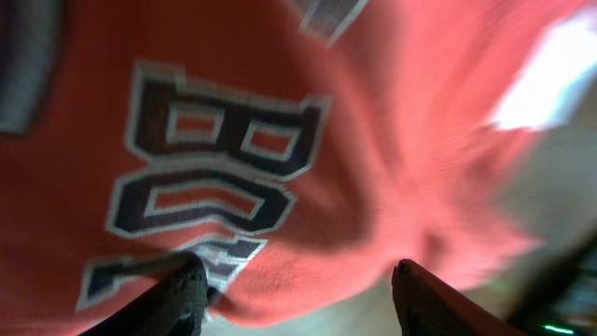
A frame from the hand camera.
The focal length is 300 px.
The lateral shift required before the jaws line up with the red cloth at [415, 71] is 5.3 cm to the right.
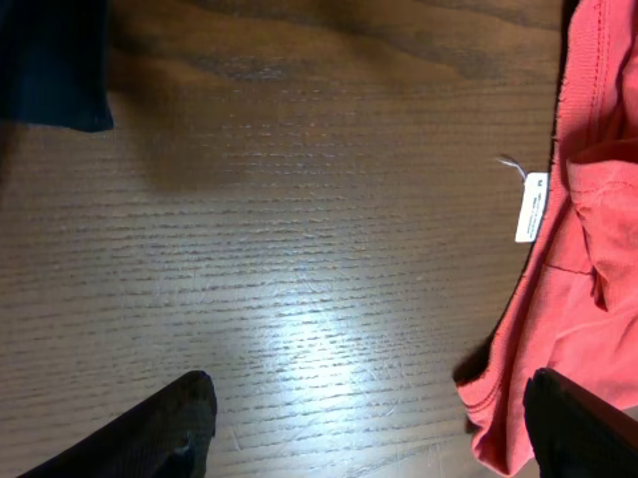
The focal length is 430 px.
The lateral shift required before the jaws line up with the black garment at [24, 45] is 8.1 cm to the left.
